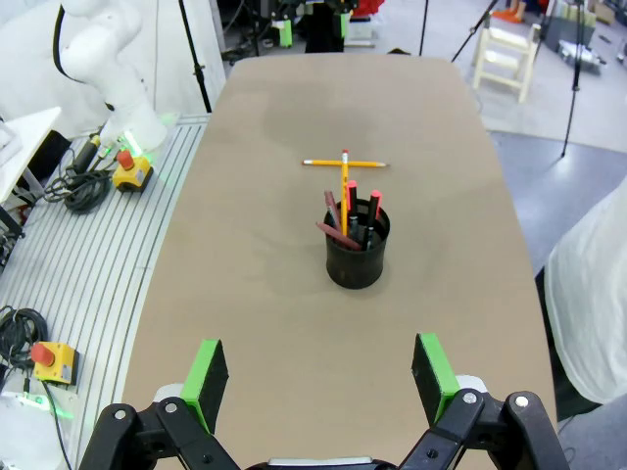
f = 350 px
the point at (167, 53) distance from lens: 1621 millimetres.
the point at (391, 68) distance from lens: 819 millimetres.
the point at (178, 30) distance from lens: 1548 millimetres.
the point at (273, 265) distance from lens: 525 millimetres.
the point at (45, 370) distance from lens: 508 millimetres.
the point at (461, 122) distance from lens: 685 millimetres.
